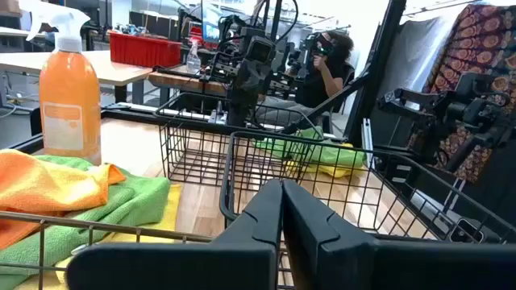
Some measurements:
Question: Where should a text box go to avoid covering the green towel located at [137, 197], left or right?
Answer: Right.

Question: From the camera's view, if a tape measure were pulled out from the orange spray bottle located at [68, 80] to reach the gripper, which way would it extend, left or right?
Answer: Right.

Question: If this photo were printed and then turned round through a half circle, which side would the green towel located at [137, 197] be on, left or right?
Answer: Right.

